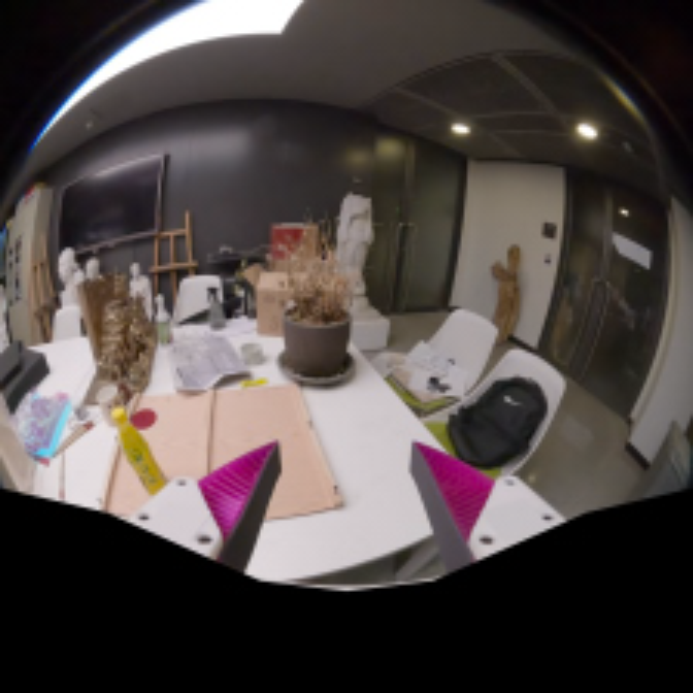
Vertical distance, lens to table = 508 mm
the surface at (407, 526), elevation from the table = 0 mm
